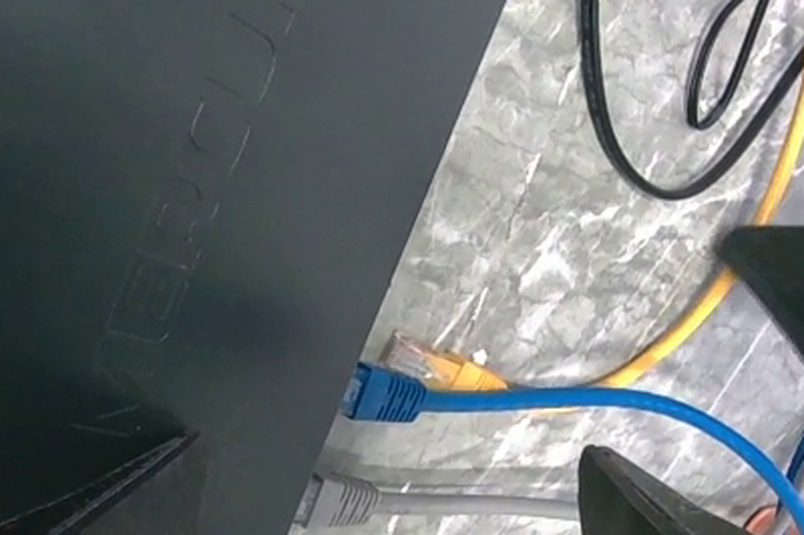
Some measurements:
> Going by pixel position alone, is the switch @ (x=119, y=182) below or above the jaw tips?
In the photo, the switch @ (x=119, y=182) is above the jaw tips.
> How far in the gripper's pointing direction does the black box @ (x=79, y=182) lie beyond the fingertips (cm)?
Close to 1.9 cm.
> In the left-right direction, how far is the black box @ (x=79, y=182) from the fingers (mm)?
Just about 48 mm to the left.
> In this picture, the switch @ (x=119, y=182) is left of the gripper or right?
That's left.
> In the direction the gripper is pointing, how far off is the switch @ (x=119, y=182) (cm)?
About 2.2 cm, forward only.
